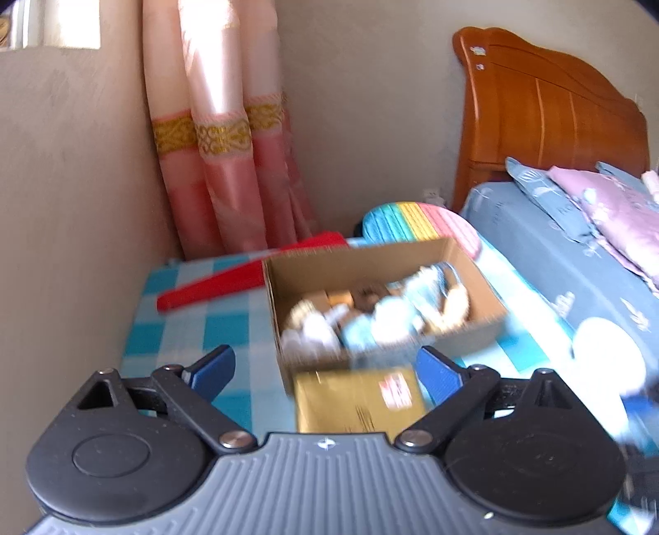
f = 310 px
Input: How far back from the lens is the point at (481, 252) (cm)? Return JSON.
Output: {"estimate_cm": 46.0}
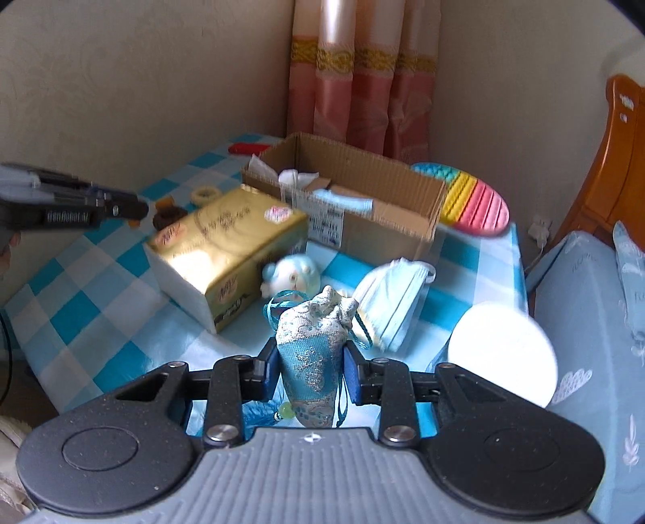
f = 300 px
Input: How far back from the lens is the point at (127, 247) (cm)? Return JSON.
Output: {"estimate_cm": 32.7}
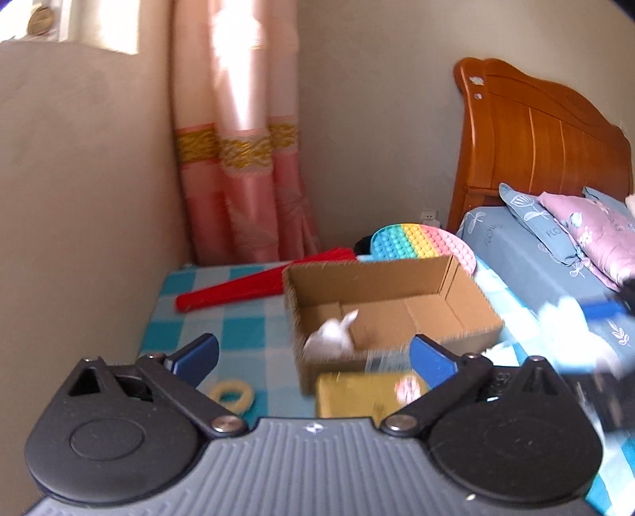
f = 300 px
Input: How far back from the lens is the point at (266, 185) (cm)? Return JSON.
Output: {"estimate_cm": 48.3}
